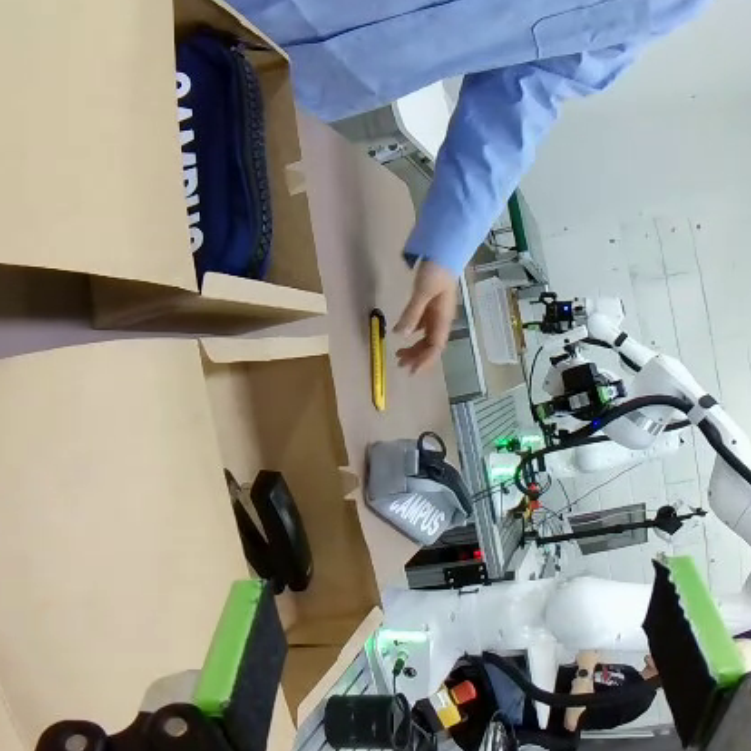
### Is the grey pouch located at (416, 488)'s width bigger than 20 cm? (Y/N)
N

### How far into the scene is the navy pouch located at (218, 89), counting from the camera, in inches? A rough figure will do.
18 in

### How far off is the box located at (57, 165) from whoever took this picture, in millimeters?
248 mm

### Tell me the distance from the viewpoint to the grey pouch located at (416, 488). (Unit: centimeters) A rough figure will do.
78 cm

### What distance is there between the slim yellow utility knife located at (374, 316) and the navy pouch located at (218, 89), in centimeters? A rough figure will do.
44 cm

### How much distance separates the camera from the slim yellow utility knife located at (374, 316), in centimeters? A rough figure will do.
88 cm

